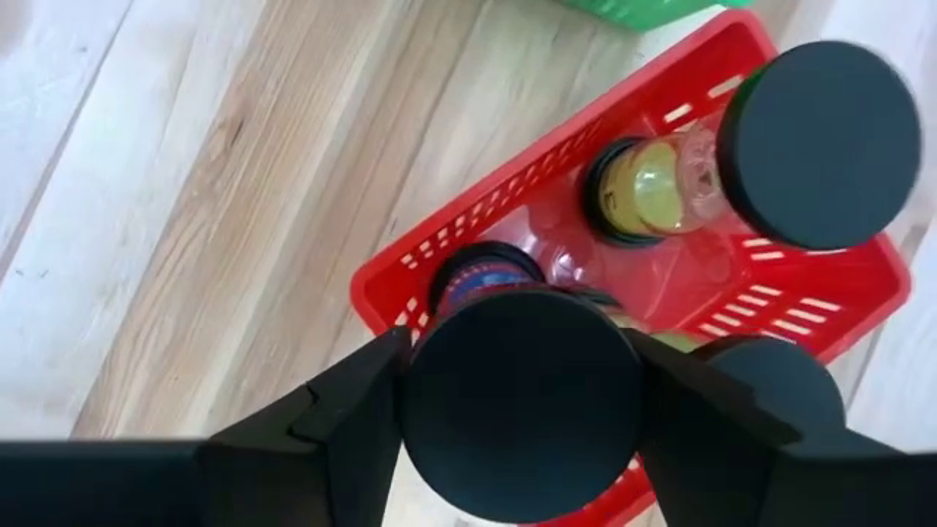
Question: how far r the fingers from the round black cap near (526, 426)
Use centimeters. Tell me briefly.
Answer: Around 2.6 cm to the round black cap near (526, 426).

